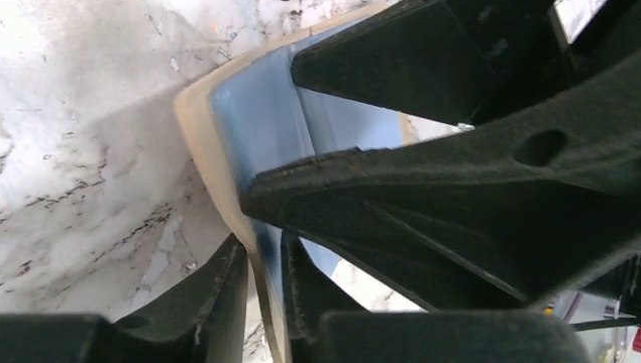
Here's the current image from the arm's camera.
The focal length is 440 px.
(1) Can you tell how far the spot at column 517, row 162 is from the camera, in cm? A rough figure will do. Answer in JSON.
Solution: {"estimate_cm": 9}
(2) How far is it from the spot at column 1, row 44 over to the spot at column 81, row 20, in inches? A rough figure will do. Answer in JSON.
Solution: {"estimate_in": 1}
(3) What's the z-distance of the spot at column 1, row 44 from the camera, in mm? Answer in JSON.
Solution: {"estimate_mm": 110}
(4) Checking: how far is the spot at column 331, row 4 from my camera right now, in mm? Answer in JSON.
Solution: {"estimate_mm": 201}
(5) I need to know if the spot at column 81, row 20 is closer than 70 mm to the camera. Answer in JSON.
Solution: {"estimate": false}
